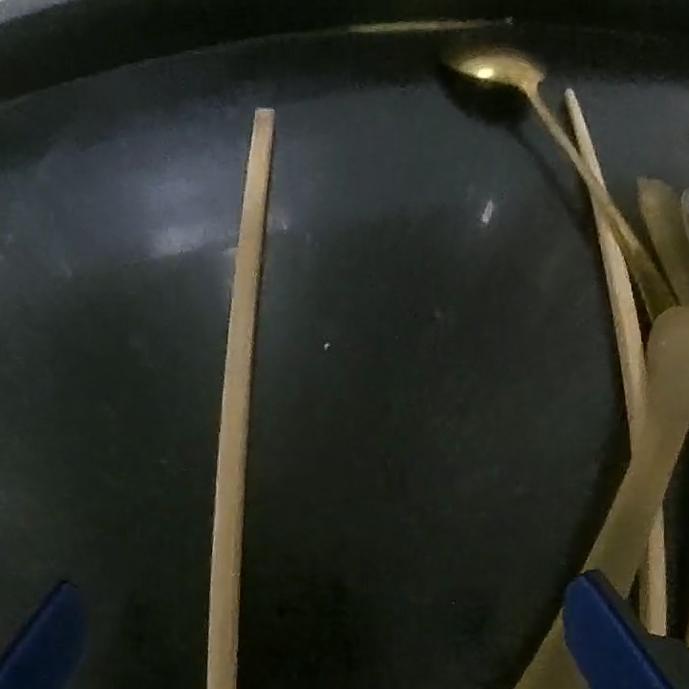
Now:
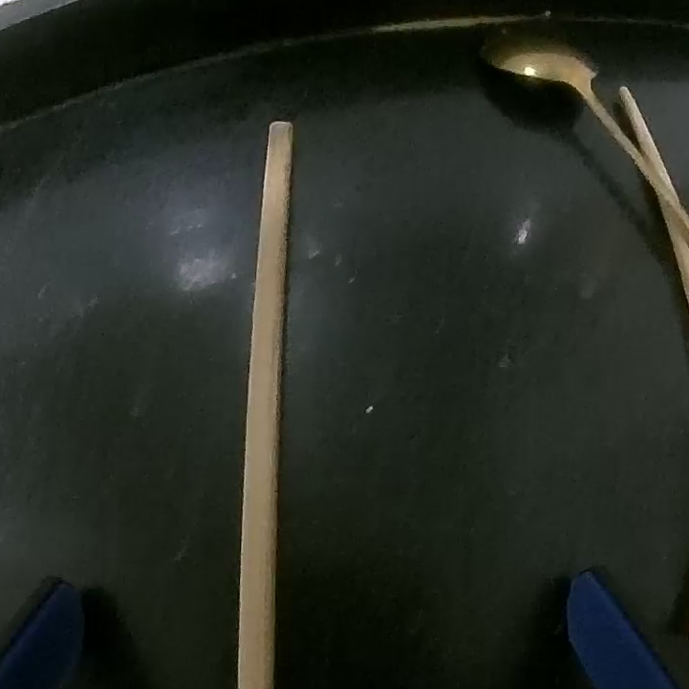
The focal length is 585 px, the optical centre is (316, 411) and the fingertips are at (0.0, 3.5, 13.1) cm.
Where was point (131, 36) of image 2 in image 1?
[137, 26]
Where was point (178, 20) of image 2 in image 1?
[179, 16]
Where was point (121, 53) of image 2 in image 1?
[127, 41]
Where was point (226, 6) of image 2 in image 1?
[222, 6]
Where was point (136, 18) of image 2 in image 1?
[142, 11]
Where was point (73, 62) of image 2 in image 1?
[84, 46]
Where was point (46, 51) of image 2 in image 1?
[61, 34]
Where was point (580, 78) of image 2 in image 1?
[528, 81]
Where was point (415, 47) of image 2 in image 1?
[384, 47]
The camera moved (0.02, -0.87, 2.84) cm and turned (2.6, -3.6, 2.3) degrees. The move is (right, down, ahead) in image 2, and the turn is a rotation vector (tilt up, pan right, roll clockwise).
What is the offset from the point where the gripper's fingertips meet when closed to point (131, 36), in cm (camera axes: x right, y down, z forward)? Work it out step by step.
In image 1: (137, 26)
Lens distortion: too large to triangulate
Depth by eye ~ 15.2 cm
Right of the camera ~ -5.9 cm
Down from the camera ~ -12.0 cm
Offset = (right, down, depth) - fingertips = (-5.9, -12.0, 15.2) - (0.0, 3.5, 13.1) = (-5.9, -15.5, 2.1) cm
Would closing now pinch that exact spot? no
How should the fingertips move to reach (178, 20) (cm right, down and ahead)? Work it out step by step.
In image 1: (179, 16)
Lens distortion: too large to triangulate
Depth by eye ~ 15.3 cm
Right of the camera ~ -4.4 cm
Down from the camera ~ -12.5 cm
Offset = (right, down, depth) - fingertips = (-4.4, -12.5, 15.3) - (0.0, 3.5, 13.1) = (-4.4, -16.0, 2.2) cm
Would closing now pinch that exact spot? no
